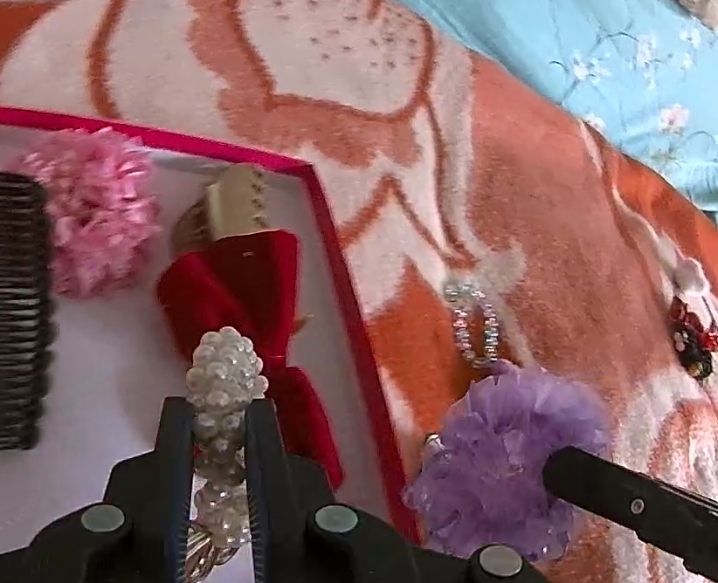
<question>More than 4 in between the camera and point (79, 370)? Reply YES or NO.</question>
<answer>YES</answer>
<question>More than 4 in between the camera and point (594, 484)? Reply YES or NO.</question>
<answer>YES</answer>
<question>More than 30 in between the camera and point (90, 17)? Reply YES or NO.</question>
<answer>NO</answer>
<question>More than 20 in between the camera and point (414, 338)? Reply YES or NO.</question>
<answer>NO</answer>
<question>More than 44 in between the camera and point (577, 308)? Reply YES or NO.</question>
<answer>NO</answer>
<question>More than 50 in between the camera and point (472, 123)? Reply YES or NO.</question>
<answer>NO</answer>
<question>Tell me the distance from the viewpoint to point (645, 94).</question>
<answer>26.3 in</answer>
